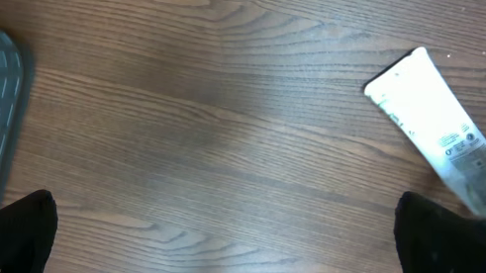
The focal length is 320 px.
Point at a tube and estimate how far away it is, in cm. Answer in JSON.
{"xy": [410, 91], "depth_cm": 36.7}
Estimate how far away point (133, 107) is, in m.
0.39
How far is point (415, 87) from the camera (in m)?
0.37
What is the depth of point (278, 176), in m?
0.39
